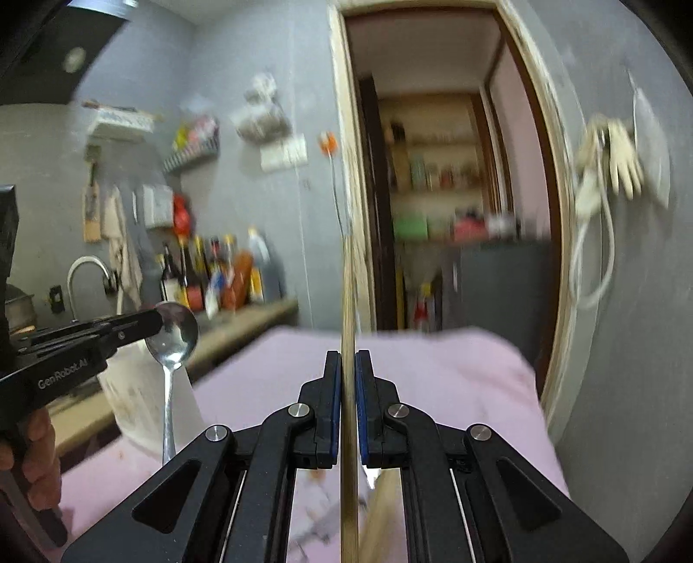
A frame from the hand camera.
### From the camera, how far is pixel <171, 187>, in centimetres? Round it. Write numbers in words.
Ninety centimetres.

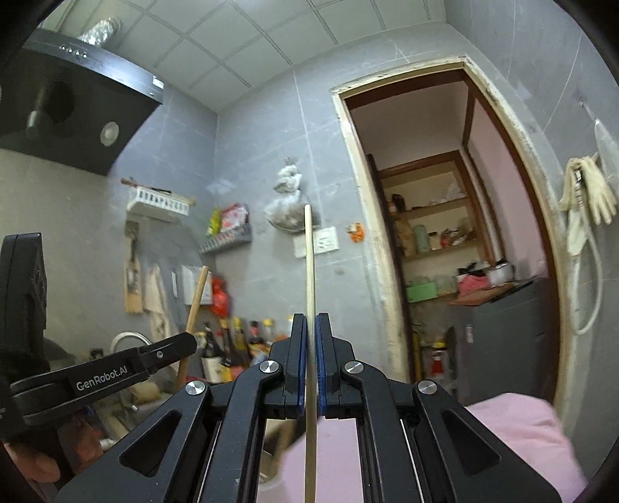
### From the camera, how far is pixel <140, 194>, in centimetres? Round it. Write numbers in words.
Sixty-eight centimetres.

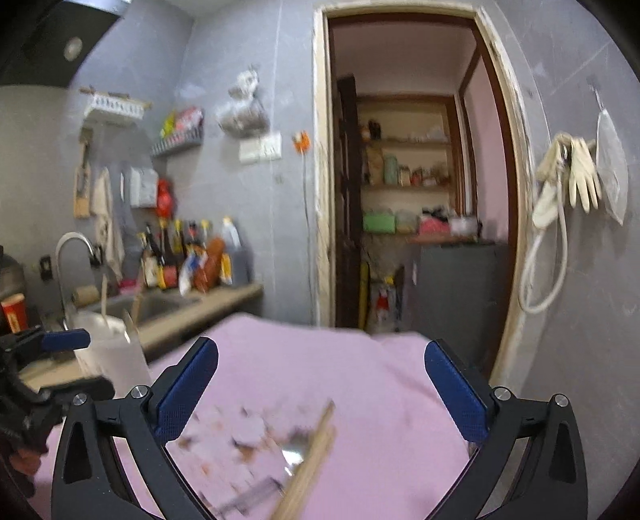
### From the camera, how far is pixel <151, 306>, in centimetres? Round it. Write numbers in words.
Seventy-four centimetres.

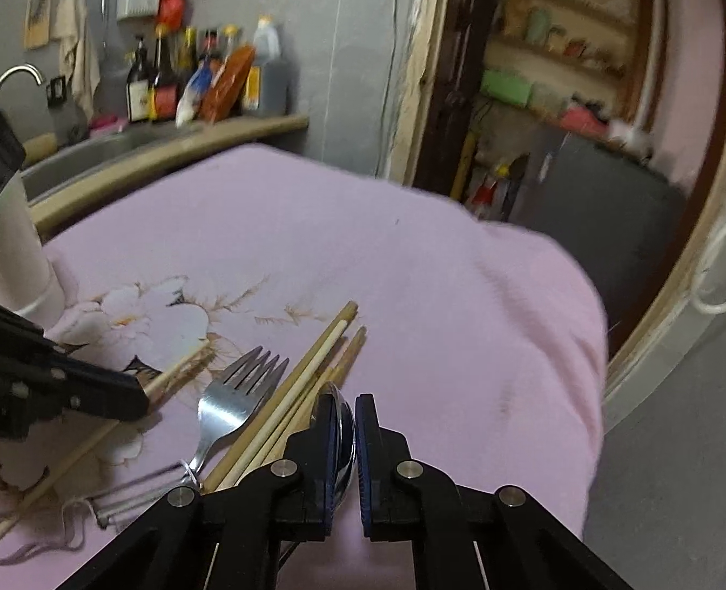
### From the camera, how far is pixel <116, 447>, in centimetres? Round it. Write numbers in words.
Eleven centimetres.

